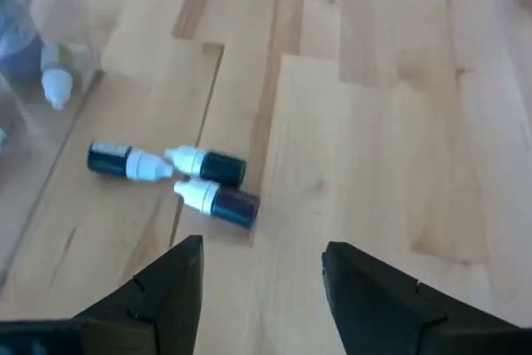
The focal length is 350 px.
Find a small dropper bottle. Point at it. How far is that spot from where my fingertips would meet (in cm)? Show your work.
Where the fingertips would meet: pixel (267, 252), depth ≈ 11.0 cm
Small dropper bottle: pixel (226, 203), depth ≈ 18.6 cm
Ahead = object depth - fingertip depth = 18.6 - 11.0 = 7.6 cm
Right of the fingertips ≈ -1.5 cm
Down from the fingertips ≈ -1.3 cm
Distance = √(ahead² + right² + down²) = √(7.6² + (-1.5)² + (-1.3)²) = 7.9 cm
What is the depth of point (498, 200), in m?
0.210
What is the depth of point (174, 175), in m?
0.210
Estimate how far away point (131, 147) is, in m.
0.200
